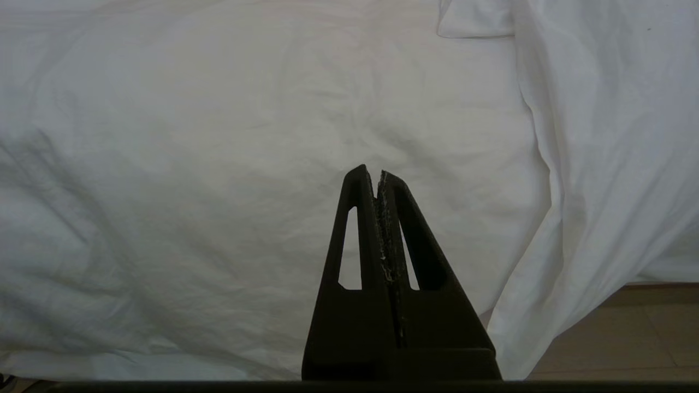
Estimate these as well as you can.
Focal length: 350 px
Prompt: How far is the point at [275, 288] from me, looking through this camera? [inches] Digits only.
Response: 13.9

Prompt: From the camera's viewpoint, is the point at [472, 275] closer in than the point at [652, 291]?
Response: Yes

Prompt: Given the point at [67, 348] and the point at [195, 89], return the one closer to the camera.
Response: point at [195, 89]

Prompt: How far off is the duvet at pixel [218, 164] from whoever took this picture? [inches] Digits only.
Response: 12.2

Prompt: What distance is the point at [484, 149] from the camera at? [inches] Digits only.
Response: 12.3

Prompt: Range to the point at [220, 261]? [inches] Digits only.
Response: 13.4

Prompt: Straight-line distance, the duvet at pixel [218, 164] to the point at [484, 149]? [inches] Digits only.
Response: 9.2

